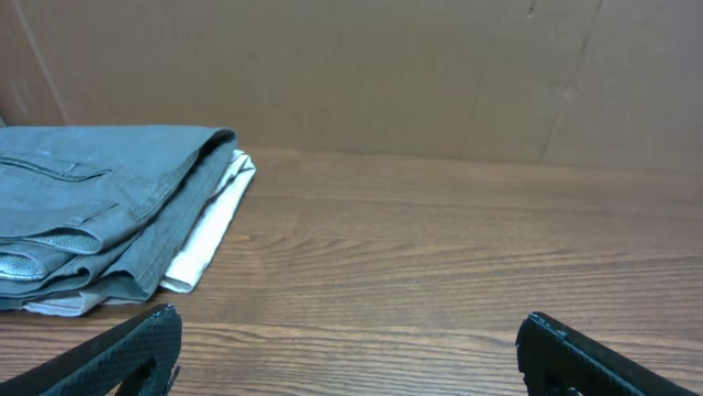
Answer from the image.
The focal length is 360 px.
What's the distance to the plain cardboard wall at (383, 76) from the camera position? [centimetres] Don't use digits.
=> fifty-five centimetres
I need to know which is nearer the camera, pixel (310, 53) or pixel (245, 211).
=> pixel (245, 211)
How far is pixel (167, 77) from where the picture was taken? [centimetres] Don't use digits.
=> fifty-four centimetres
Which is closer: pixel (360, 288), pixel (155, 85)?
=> pixel (360, 288)
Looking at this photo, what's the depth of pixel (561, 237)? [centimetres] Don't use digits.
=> forty-four centimetres
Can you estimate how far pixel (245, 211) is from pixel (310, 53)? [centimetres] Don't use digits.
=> twenty-six centimetres
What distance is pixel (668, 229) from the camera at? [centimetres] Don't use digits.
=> forty-eight centimetres
